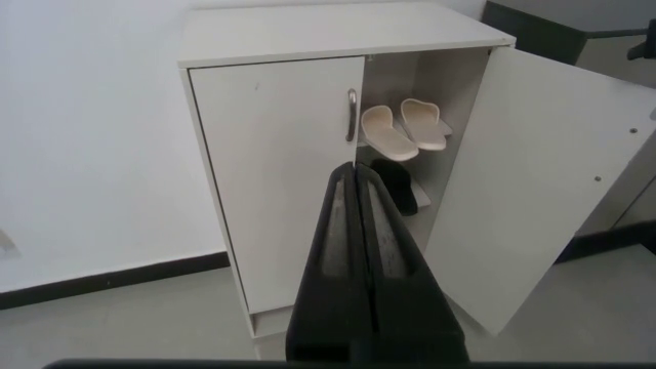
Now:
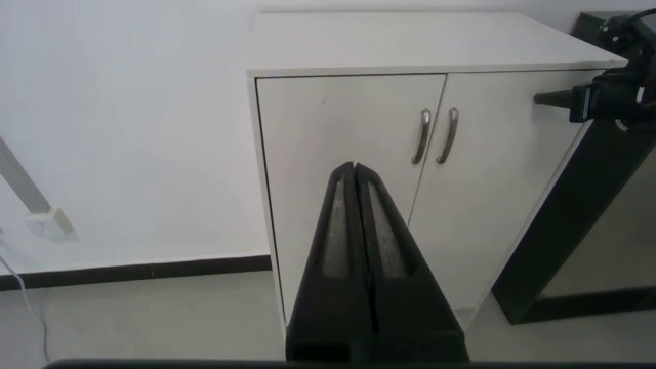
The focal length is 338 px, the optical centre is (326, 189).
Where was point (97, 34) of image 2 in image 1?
[22, 37]
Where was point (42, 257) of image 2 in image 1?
out of view
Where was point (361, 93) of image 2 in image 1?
[290, 78]
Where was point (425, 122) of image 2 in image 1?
[353, 102]
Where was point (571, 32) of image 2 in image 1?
[479, 17]
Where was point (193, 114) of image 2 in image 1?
[135, 114]
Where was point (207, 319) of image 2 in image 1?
[171, 320]
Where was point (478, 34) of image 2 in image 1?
[395, 21]
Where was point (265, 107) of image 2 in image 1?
[201, 96]
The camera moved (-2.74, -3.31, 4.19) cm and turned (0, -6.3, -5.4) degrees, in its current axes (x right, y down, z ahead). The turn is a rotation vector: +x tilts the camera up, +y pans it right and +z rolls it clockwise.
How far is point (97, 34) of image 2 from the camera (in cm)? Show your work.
In image 1: (22, 37)
Lens distortion: small
Corrected for the turn = (22, 37) rotated by (0, 6.3, 5.4) degrees = (97, 26)
Parallax in y = 26 - 34 = -8 px, too small to triangulate
Estimated depth ≈ 59.0 cm
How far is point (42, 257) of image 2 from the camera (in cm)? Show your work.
In image 1: out of view, so can't triangulate
Estimated depth ≈ 92.6 cm
